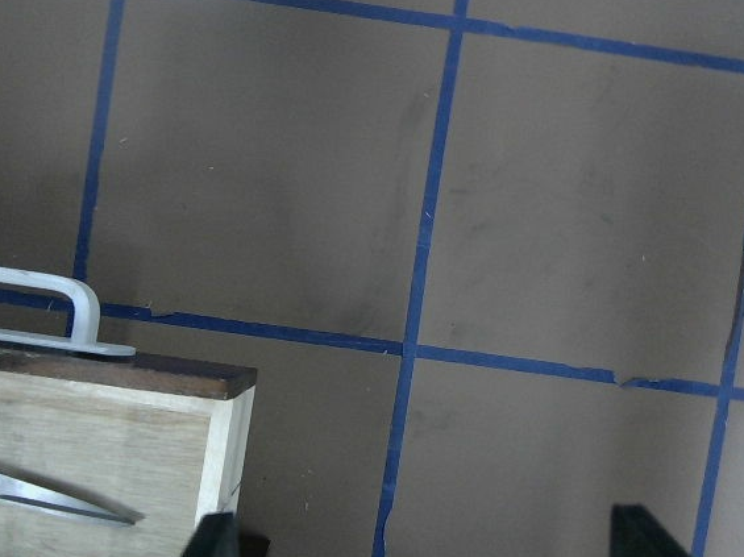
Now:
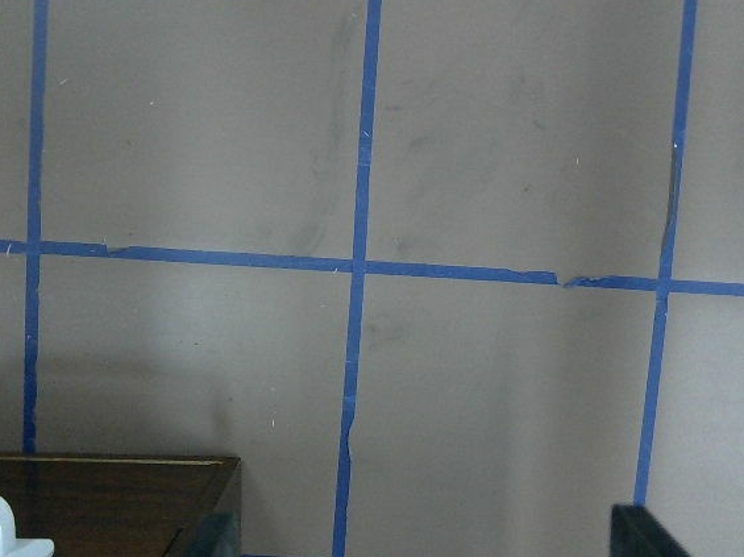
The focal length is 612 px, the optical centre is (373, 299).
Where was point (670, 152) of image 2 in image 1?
[741, 256]
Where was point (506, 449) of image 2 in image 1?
[549, 552]
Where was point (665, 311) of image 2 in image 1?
[725, 419]
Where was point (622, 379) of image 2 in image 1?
[675, 487]
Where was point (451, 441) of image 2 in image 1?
[491, 540]
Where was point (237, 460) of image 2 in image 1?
[268, 543]
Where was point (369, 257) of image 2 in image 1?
[421, 341]
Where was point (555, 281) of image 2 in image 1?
[612, 379]
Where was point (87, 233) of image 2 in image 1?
[132, 296]
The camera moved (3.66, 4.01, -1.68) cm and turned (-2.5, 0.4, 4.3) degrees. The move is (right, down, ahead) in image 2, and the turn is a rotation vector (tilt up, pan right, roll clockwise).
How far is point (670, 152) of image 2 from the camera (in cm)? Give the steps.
Match in image 1: (741, 256)
Lens distortion: small
Without the rotation = (741, 256) rotated by (2.5, -0.4, -4.3) degrees = (732, 202)
Parallax in x = 732 − 670 = 62 px
Pixels from centre = 732 − 373 = 359 px
Depth = (focal length × move right − pixels from centre × move ahead) / parallax = (612 × 3.66 − 359 × (-1.68)) / 62 = (2239.92 − (-603.12)) / 62 = 2843.04 / 62 = 45.9 cm
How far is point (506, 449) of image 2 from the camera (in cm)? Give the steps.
Match in image 1: (549, 552)
Lens distortion: small
Without the rotation = (549, 552) rotated by (2.5, -0.4, -4.3) degrees = (559, 507)
Parallax in y = 507 − 449 = 58 px
Pixels from centre = 507 − 299 = 208 px
Depth = (focal length × move down − pixels from centre × move ahead) / parallax = (612 × 4.01 − 208 × (-1.68)) / 58 = (2454.12 − (-349.44)) / 58 = 2803.56 / 58 = 48.3 cm
